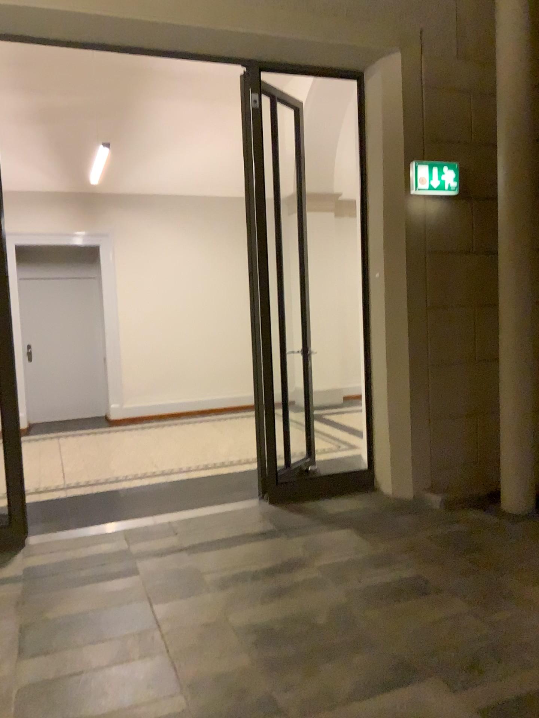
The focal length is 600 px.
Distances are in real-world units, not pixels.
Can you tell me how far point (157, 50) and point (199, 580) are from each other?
3243mm

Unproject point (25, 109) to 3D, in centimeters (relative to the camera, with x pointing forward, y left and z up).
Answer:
(408, 166, 165)

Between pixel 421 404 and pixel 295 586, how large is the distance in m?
1.85

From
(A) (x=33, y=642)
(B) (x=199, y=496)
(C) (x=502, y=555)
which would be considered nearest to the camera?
(A) (x=33, y=642)

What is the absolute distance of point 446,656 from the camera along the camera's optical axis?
94.0 inches

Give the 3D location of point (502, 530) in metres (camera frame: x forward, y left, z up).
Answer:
(3.67, -1.44, -1.10)

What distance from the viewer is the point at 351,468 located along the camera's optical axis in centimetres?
473

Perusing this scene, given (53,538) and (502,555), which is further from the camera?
(53,538)

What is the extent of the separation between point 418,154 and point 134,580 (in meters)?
3.31

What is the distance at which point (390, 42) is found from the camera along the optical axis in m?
4.13

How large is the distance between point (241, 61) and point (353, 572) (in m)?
3.32

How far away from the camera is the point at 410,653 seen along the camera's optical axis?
2.42 metres

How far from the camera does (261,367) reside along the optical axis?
4.33m

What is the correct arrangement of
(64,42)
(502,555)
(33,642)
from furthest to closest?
(64,42), (502,555), (33,642)

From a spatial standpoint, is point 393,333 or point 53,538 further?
point 393,333

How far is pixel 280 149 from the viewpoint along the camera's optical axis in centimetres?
465

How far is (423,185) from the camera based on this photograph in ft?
13.8

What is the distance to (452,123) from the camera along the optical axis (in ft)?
14.1

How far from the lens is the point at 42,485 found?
4.79 meters

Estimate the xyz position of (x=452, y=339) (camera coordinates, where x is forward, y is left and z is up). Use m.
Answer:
(4.41, -1.35, 0.09)

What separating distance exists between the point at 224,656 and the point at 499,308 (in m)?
2.84

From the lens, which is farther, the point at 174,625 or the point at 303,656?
the point at 174,625

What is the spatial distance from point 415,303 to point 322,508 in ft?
5.24
